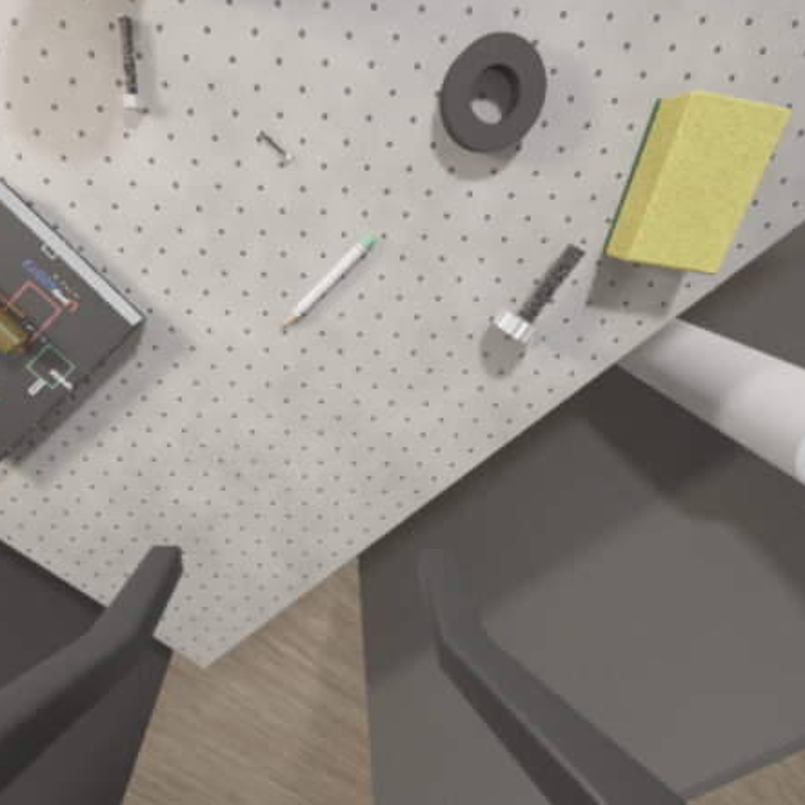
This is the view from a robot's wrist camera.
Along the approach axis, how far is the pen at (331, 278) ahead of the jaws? 11.0 inches
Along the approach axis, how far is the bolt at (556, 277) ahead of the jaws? 10.5 inches
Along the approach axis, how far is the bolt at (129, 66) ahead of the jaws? 10.5 inches
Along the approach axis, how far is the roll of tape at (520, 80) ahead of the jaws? 10.3 inches
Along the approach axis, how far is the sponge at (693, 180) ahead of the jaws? 9.7 inches
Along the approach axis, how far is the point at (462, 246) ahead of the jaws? 11.4 inches
